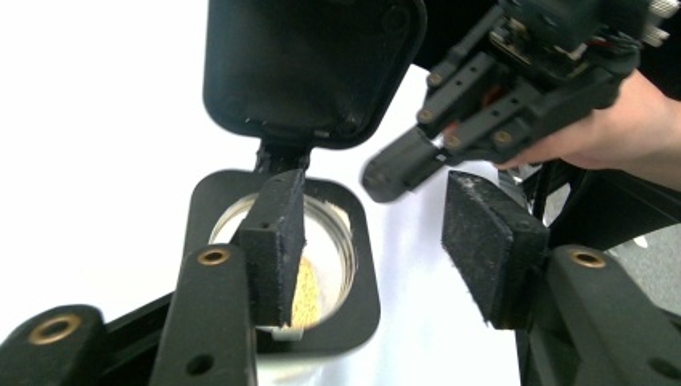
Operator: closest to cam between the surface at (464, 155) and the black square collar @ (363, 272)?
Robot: The black square collar @ (363, 272).
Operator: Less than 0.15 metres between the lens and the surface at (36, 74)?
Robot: No.
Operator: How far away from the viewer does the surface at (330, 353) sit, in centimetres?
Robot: About 12.0 centimetres.
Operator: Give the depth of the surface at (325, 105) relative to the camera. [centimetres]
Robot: About 14.3 centimetres.
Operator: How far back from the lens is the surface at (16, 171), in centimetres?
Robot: About 19.3 centimetres.
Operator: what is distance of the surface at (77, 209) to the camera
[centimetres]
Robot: About 19.3 centimetres.
